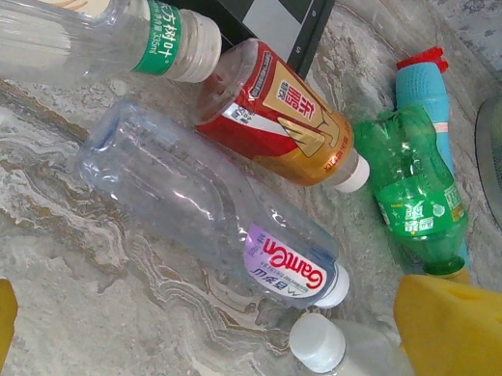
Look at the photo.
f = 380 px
To approach the green label at (166,26) from the side facing the green bottle at (410,179), do I come in from the left or right, in the camera view?
right
Suppose a detector swapped the horizontal pixel positions of the purple label at (277,267) and the green label at (166,26), with x growing rightward. Would the x-value it gives the green label at (166,26) be too large or too small?
too large
If we want the green bottle at (410,179) and the white cap at (316,339) less likely to touch, which way should the green bottle at (410,179) be nudged sideways in the picture, left or right?
right
If objects in the photo were listed from top to bottom, which of the purple label at (277,267) or the green label at (166,26) would come earlier?
the green label
If I tell someone to run a cable straight from the camera to one object, which needs less cable, the green label at (166,26) or the green bottle at (410,179)?
the green label
